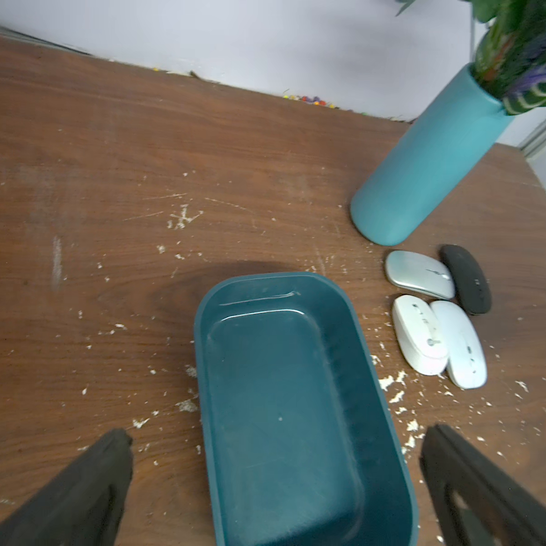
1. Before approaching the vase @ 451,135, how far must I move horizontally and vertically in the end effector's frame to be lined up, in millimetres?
Move the gripper 186mm right and 61mm up.
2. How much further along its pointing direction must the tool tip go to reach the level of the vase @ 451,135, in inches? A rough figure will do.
I'd say 11in.
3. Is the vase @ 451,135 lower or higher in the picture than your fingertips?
In the picture, the vase @ 451,135 appears higher than the fingertips.
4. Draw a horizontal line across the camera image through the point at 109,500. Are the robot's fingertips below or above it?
The robot's fingertips appear above the point at 109,500 in the camera image.
